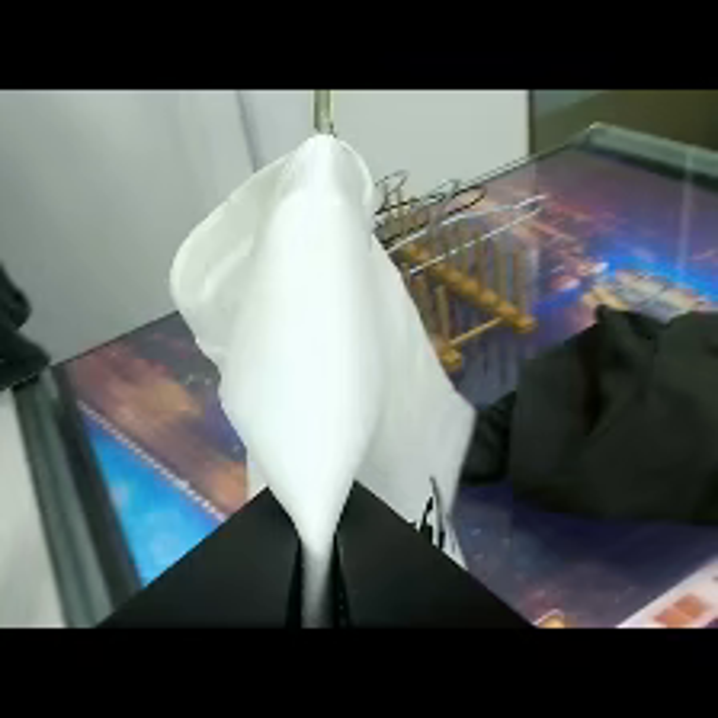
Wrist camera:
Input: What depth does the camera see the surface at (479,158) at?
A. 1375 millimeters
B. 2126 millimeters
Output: A
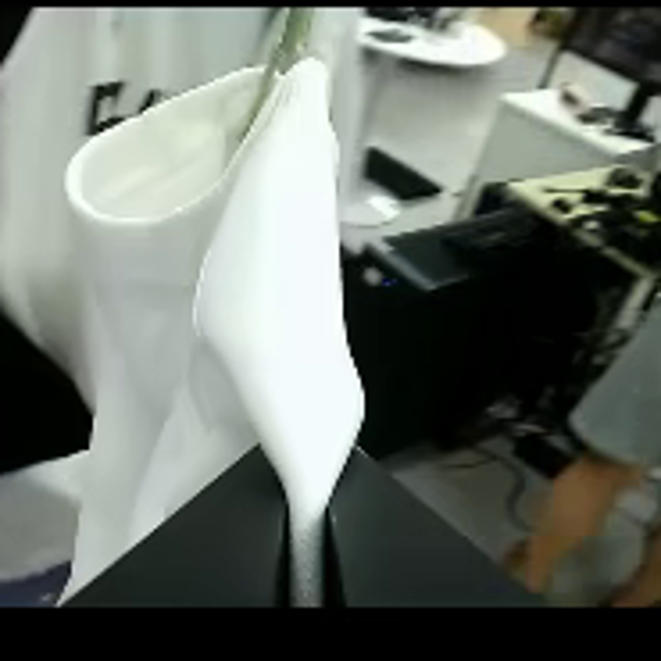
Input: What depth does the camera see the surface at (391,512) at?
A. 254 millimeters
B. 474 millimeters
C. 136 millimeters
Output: C
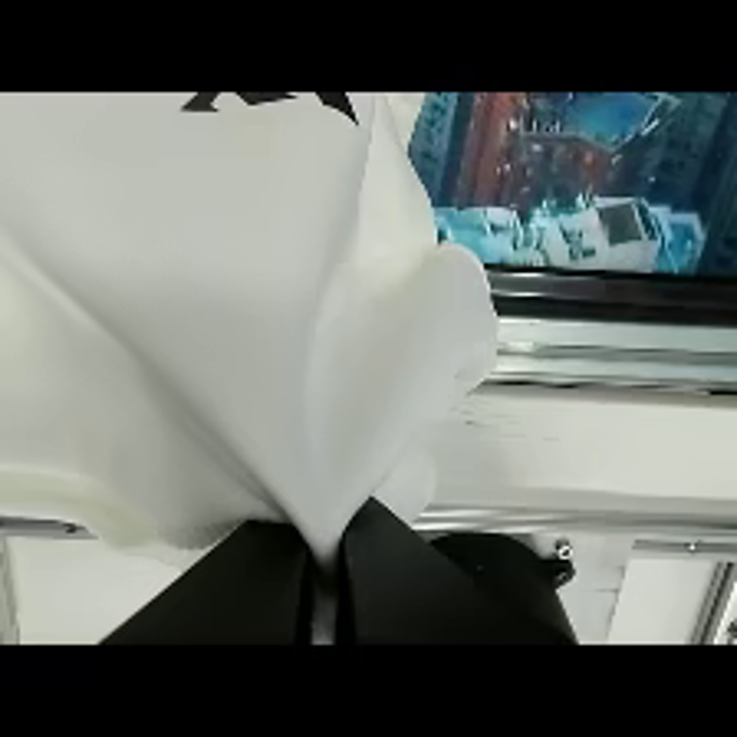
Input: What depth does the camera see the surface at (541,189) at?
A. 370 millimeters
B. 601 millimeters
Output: A
